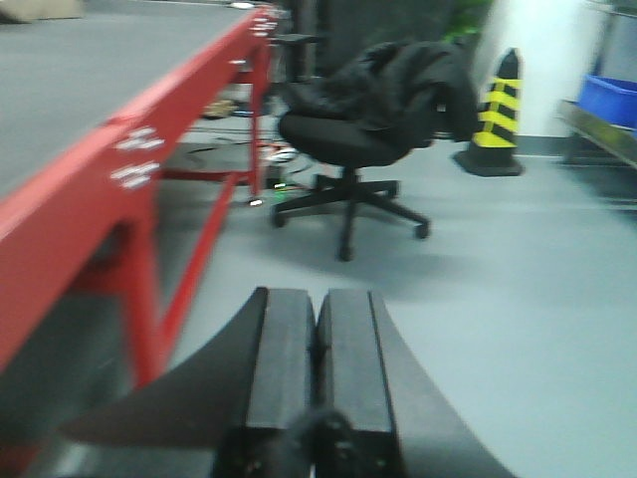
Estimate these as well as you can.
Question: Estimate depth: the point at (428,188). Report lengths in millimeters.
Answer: 2340 millimeters

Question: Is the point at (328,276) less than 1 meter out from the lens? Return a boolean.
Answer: false

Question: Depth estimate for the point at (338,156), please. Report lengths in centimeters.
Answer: 162.8 centimeters

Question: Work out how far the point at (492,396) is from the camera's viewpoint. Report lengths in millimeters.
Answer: 1220 millimeters

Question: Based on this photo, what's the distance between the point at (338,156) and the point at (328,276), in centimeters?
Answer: 39.9 centimeters

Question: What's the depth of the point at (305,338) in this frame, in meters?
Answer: 0.099 meters

